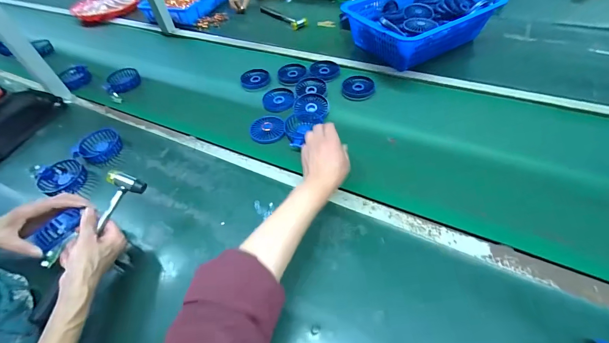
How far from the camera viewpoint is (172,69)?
89.4cm

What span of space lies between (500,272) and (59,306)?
64.0 cm

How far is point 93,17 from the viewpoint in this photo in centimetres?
117.0

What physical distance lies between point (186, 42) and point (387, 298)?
1039 mm

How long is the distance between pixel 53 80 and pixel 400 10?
0.994m

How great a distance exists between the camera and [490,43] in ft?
2.926

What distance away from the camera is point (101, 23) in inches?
46.56

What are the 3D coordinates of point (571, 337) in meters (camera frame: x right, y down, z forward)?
(0.365, 0.227, 0.400)

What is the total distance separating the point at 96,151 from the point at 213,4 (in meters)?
0.776

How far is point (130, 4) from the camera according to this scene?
1.209 meters

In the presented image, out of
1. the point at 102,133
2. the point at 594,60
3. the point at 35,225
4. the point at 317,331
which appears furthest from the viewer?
the point at 594,60

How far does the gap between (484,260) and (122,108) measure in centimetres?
91.9

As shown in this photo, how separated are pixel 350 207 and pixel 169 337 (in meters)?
0.349

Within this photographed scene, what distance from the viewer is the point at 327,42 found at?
3.243 feet

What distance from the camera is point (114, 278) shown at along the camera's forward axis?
493 mm

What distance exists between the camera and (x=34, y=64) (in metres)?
0.744

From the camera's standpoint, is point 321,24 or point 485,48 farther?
point 321,24

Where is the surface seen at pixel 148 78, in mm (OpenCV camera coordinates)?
(-463, -274, 866)

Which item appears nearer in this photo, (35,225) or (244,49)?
(35,225)

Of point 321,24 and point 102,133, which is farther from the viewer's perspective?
point 321,24

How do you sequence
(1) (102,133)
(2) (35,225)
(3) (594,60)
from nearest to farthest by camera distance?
(2) (35,225) → (1) (102,133) → (3) (594,60)

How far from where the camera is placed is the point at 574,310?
413 mm

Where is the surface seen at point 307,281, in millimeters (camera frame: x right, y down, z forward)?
(5, 174, 466)
